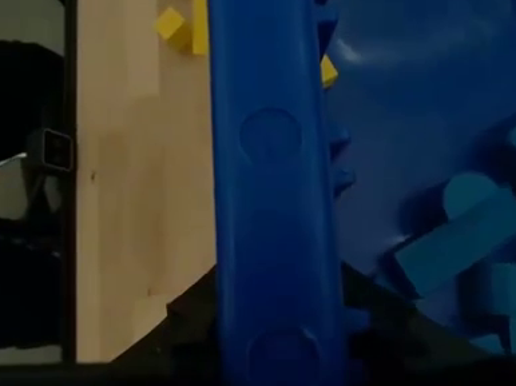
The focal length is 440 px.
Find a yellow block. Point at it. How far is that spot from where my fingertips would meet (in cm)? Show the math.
Where the fingertips would meet: at (279, 270), depth: about 10.9 cm
Yellow block: at (173, 26), depth: about 46.9 cm
Ahead = object depth - fingertip depth = 46.9 - 10.9 = 36.0 cm
Right of the fingertips: about -8.0 cm
Down from the fingertips: about -20.2 cm
Total distance = sqrt(ahead^2 + right^2 + down^2) = sqrt(36.0^2 + (-8.0)^2 + (-20.2)^2) = 42.0 cm
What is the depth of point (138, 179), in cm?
48.8
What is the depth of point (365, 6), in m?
0.27
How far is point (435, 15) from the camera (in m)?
0.27
